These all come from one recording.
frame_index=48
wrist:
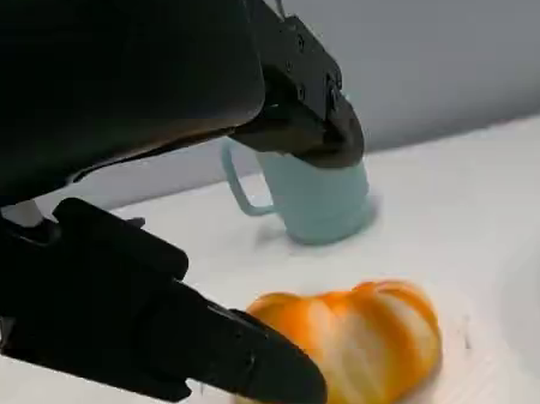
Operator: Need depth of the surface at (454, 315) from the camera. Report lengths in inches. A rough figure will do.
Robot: 9in
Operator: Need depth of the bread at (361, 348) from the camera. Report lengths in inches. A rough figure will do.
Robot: 7in
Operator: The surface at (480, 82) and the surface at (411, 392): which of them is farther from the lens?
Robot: The surface at (480, 82)
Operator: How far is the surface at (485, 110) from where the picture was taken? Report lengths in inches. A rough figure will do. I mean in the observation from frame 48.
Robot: 17in
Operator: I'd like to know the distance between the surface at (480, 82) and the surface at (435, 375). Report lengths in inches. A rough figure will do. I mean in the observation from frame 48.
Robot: 13in
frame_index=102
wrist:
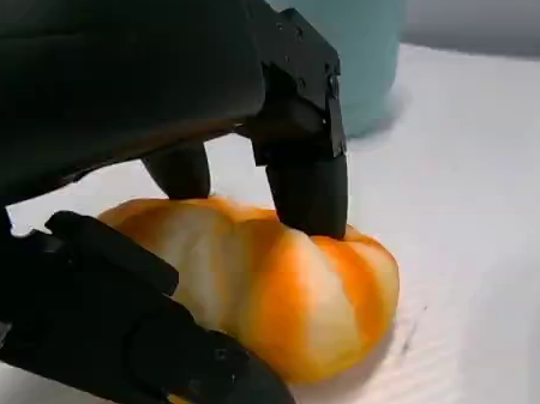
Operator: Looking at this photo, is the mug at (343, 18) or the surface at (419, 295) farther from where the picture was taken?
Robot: The mug at (343, 18)
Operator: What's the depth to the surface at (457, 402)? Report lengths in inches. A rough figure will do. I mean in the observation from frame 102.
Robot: 5in
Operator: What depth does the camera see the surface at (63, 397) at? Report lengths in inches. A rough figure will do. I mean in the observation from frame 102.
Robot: 6in
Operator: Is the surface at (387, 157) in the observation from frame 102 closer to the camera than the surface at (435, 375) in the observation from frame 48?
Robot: No
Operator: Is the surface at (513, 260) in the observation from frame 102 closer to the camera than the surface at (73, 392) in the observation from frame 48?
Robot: Yes
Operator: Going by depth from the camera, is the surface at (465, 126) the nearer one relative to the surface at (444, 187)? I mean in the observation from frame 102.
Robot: No
